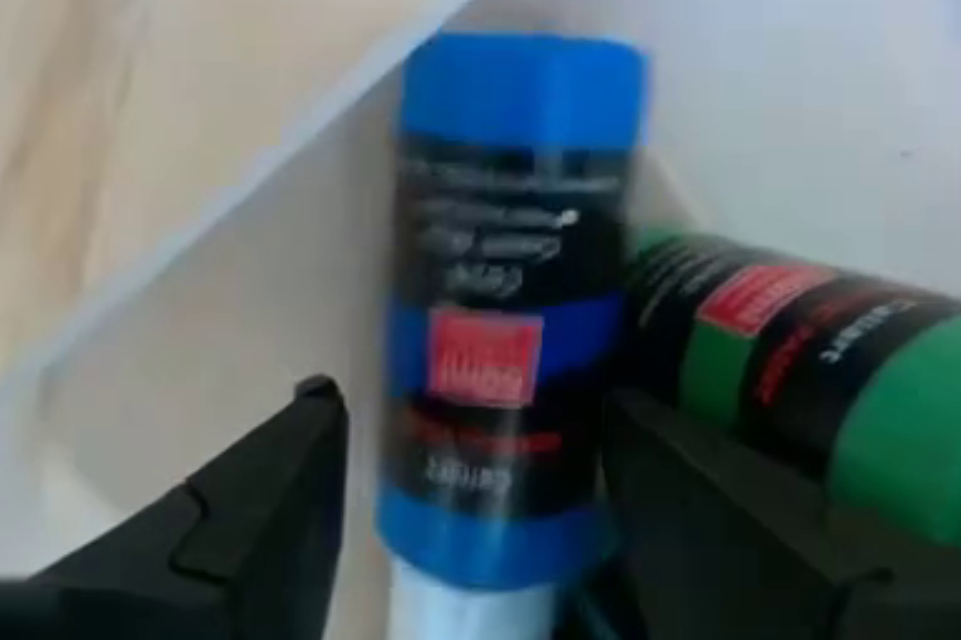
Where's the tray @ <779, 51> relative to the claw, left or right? right
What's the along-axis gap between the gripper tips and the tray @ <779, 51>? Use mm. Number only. 12
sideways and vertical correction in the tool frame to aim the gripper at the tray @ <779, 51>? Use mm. 37 to the right, then 47 up
